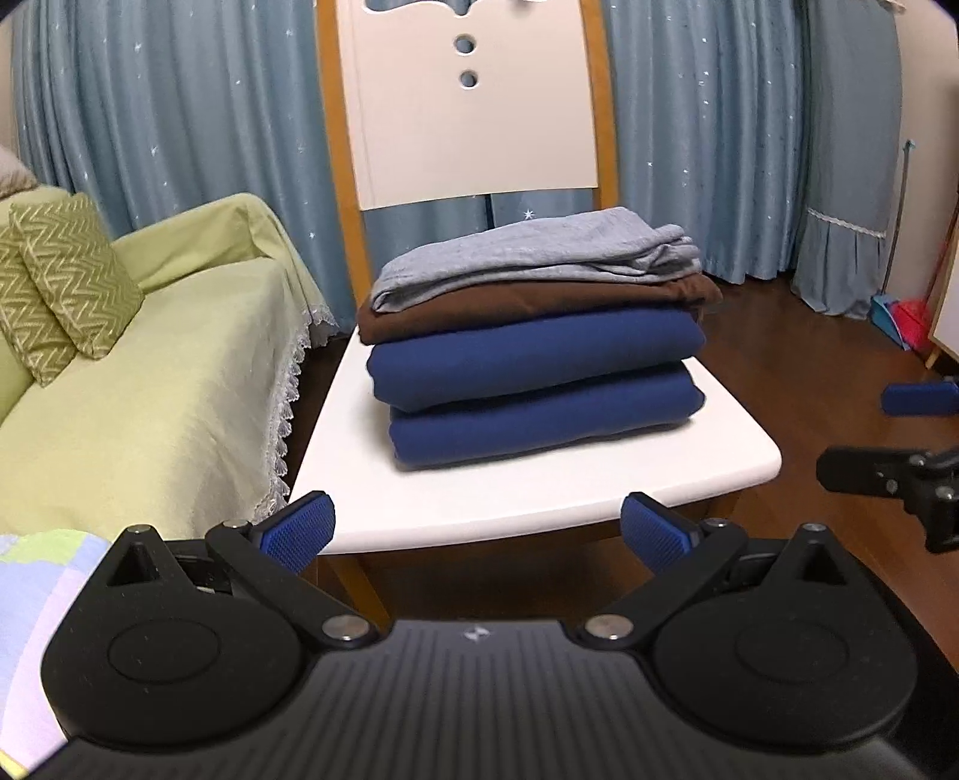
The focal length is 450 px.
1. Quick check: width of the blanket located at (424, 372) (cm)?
It measures about 4.4 centimeters.
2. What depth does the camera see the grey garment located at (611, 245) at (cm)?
Approximately 28.1 centimeters.
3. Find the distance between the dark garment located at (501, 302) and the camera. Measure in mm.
Roughly 276 millimeters from the viewpoint.
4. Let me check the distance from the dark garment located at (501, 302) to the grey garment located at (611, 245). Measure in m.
Roughly 0.086 meters.
